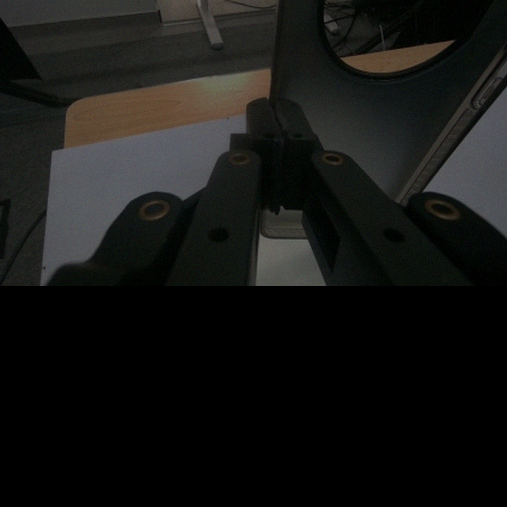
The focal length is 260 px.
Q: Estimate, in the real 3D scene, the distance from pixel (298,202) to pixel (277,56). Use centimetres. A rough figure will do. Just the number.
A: 6
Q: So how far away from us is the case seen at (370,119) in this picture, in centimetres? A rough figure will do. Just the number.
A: 14
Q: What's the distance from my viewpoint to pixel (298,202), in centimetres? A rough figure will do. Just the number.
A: 9
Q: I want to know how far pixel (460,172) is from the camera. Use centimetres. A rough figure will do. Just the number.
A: 33
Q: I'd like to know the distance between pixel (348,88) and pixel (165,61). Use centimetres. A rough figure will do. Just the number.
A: 139
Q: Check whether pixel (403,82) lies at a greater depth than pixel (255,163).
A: yes
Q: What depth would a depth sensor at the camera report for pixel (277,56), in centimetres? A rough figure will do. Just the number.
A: 11
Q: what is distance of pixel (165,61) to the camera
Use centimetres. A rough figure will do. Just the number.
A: 135
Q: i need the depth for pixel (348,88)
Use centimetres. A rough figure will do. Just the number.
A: 12
